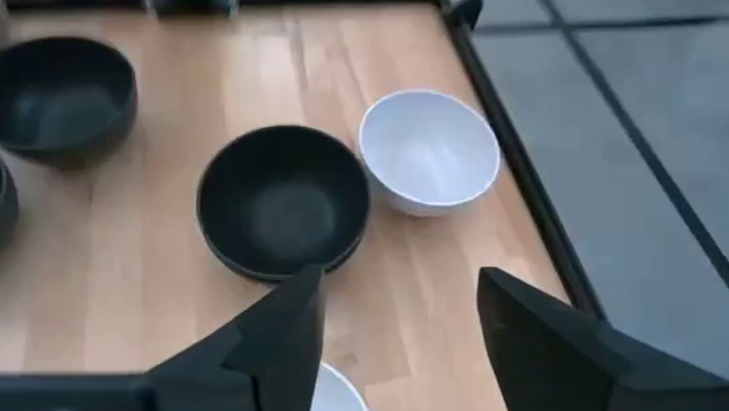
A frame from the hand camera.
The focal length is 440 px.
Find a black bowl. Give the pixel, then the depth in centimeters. (283, 197), 44cm
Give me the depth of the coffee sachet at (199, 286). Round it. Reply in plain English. I'd need a view that shows the coffee sachet, and this one doesn't.
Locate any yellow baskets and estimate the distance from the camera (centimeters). No yellow baskets in view, so I can't say.
